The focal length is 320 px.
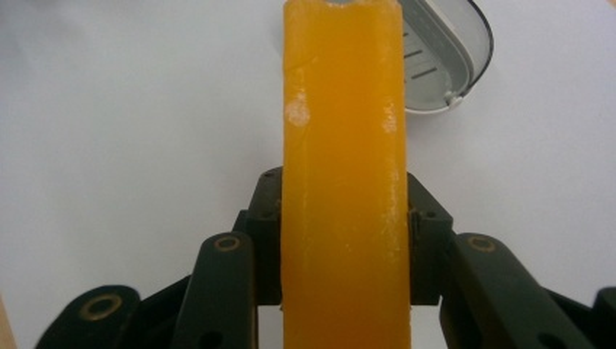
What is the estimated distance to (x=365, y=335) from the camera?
7.3cm

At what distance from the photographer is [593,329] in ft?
0.19

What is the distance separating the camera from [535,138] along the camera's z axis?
23.1cm

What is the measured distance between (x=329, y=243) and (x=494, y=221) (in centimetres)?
18.5

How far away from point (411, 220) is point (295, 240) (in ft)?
0.10

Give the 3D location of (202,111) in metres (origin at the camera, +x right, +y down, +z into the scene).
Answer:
(-0.076, -0.046, 0.229)

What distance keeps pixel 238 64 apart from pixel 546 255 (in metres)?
0.25

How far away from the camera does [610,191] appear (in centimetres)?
22.1

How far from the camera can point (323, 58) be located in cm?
7.9

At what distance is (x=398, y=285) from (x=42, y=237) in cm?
23.3

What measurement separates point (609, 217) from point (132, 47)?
0.37m

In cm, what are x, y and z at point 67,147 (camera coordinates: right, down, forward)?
(-16.9, -1.9, 22.0)

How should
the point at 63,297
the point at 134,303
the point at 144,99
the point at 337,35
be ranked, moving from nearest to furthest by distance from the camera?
the point at 134,303 → the point at 337,35 → the point at 63,297 → the point at 144,99

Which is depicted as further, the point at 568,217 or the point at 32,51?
the point at 32,51

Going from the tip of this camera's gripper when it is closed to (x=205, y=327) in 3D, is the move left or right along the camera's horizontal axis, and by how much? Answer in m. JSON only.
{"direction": "left", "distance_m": 0.025}

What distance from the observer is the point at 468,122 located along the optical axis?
0.762 feet

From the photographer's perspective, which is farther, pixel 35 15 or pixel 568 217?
pixel 35 15

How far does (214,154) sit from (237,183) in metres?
0.03

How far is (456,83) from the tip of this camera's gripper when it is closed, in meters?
0.13

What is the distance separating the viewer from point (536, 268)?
0.20 m

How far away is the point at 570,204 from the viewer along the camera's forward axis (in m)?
0.22

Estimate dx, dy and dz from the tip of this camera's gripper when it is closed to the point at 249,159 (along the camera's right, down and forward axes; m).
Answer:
(-0.049, -0.017, 0.108)

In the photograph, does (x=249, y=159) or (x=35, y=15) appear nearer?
(x=249, y=159)

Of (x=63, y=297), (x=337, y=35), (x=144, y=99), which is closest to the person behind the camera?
(x=337, y=35)

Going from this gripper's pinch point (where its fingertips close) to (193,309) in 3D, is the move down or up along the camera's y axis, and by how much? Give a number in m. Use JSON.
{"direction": "down", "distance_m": 0.016}

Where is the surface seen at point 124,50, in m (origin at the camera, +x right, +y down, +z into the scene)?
(-0.141, -0.095, 0.241)

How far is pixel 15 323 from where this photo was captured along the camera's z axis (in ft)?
0.63
